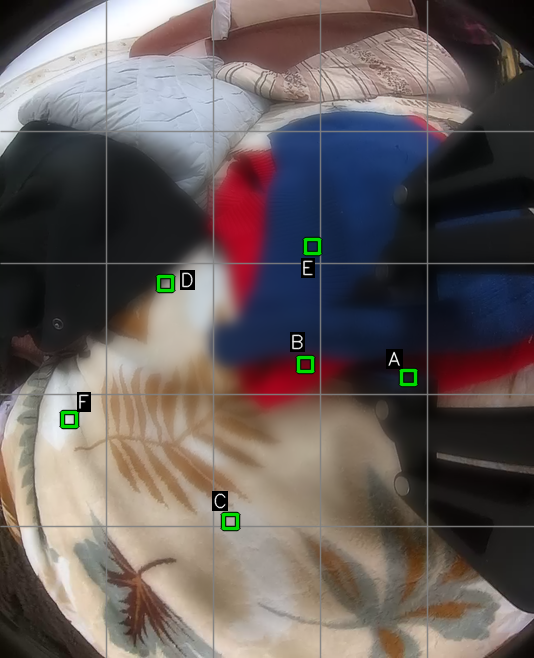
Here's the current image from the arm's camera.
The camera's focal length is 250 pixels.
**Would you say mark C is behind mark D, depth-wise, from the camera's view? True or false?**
False

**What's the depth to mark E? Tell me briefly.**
139 mm.

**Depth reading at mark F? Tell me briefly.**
Somewhere near 164 mm.

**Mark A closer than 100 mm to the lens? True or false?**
True

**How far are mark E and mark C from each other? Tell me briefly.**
roughly 159 mm

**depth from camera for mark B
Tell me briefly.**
Somewhere near 109 mm.

